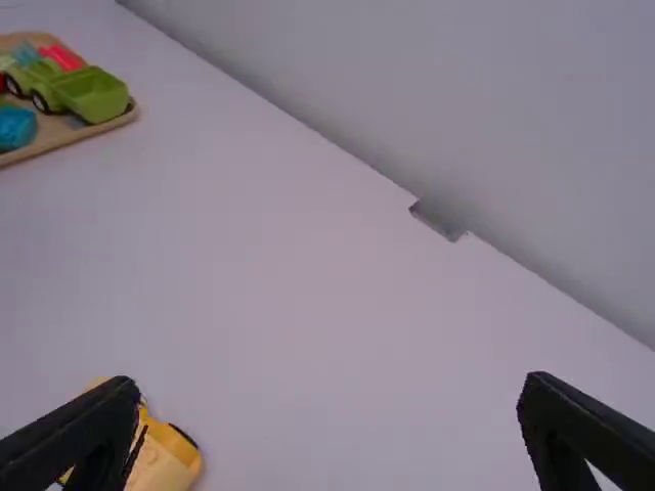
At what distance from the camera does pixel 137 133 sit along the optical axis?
483 mm

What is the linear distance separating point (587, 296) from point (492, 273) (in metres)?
0.11

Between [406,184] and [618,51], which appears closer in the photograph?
[618,51]

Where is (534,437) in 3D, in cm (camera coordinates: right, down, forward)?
(4.6, 4.2, 8.9)

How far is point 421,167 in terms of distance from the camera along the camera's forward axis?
0.49 m

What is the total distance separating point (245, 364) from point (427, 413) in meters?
0.15

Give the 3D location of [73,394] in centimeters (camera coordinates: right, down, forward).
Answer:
(-18.2, 10.2, 28.2)

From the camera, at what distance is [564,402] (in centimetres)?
7.7

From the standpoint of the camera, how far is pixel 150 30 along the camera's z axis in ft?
2.19

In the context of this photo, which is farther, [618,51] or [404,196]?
[404,196]

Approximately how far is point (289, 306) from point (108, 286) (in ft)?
0.51

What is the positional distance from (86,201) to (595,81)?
481 millimetres

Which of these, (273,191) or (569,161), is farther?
(273,191)

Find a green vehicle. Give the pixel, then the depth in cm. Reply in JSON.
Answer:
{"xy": [95, 94], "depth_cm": 44.8}

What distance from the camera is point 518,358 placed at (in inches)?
14.02

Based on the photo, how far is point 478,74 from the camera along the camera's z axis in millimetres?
392

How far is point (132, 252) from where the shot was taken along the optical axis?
14.52 inches

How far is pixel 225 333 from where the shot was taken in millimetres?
330
